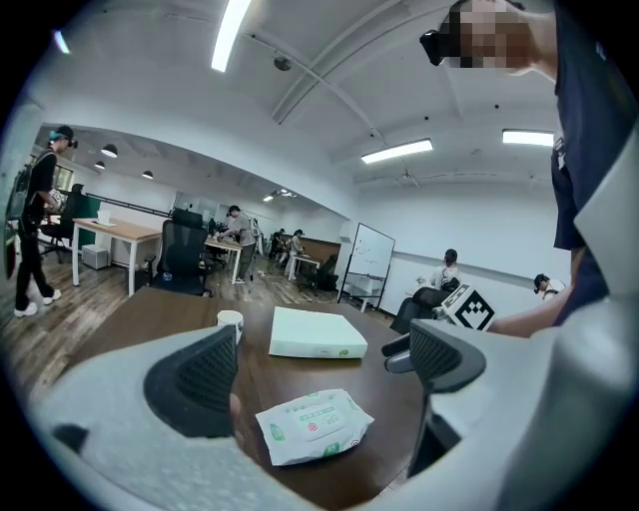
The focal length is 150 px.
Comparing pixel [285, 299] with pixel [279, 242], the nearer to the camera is pixel [285, 299].
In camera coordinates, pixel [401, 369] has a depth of 0.18 meters.
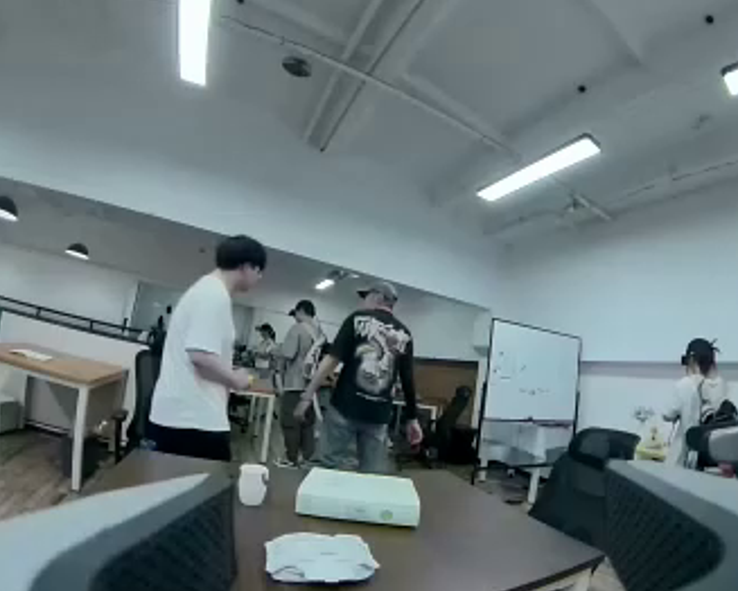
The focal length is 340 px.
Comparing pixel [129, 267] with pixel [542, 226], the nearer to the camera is pixel [542, 226].
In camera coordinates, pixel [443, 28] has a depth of 2.15 meters.
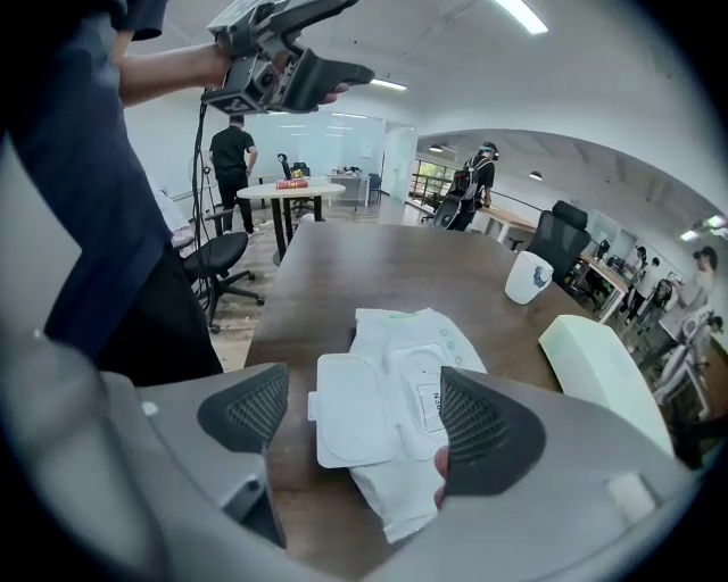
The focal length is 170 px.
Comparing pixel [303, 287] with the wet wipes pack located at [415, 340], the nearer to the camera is the wet wipes pack located at [415, 340].
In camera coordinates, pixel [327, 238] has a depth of 0.45 meters.
